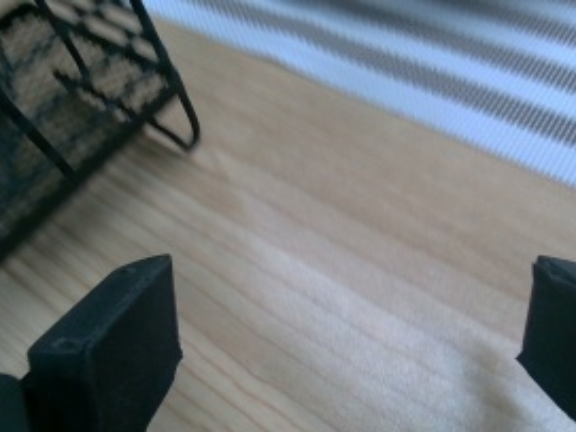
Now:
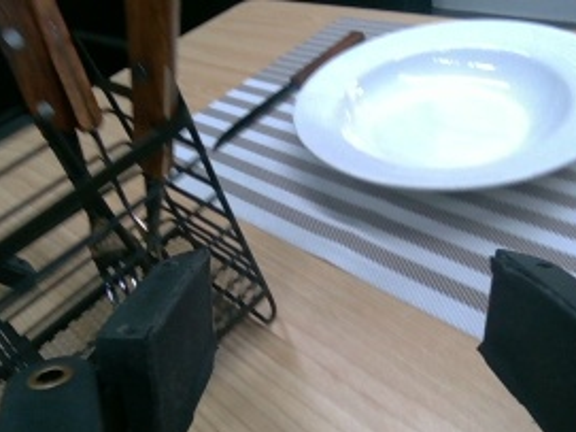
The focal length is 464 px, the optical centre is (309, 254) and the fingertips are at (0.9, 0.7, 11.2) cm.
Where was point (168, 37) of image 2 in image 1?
out of view
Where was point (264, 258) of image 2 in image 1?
[182, 62]
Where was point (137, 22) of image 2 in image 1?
out of view
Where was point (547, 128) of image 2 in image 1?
out of view
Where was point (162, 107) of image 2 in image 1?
out of view
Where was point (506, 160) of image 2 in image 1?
out of view
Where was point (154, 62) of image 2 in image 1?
out of view
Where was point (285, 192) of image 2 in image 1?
out of view
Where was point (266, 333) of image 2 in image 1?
[184, 163]
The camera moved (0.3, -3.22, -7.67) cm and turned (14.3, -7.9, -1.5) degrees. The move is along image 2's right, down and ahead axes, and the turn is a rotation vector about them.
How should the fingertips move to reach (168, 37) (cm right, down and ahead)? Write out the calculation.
Match in image 1: out of view, so can't triangulate
Estimated depth: about 13.3 cm
Right of the camera = (x - centre x) * depth / focal length = (168 - 309) * 13.3 / 464 = -4.0 cm
Down from the camera = (y - centre y) * depth / focal length = (37 - 254) * 13.3 / 464 = -6.2 cm
From the fingertips = (right, down, depth) - fingertips = (-4.0, -6.2, 13.3) - (0.9, 0.7, 11.2) = (-4.9, -6.9, 2.1) cm
Between the fingers? no
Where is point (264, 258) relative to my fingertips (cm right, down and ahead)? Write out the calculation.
Match in image 1: (182, 62)
Lens distortion: small
With the camera's turn undone = (182, 62) rotated by (-14.3, 7.9, 1.5) degrees = (258, 188)
Disparity in y = 188 - 258 = -70 px
Pixels from centre = 188 - 254 = -66 px
Depth = (focal length * move down - pixels from centre * move ahead) / disparity = (464 * (-3.22) - (-66) * (-7.67)) / (-70) = (-1494.08 - 506.22) / (-70) = -2000.3 / (-70) = 28.6 cm
Right of the camera = (x - centre x) * depth / focal length = (264 - 309) * 28.6 / 464 = -2.8 cm
Down from the camera = (y - centre y) * depth / focal length = (258 - 254) * 28.6 / 464 = 0.2 cm
From the fingertips = (right, down, depth) - fingertips = (-2.8, 0.2, 28.6) - (0.9, 0.7, 11.2) = (-3.7, -0.5, 17.4) cm
Between the fingers? no
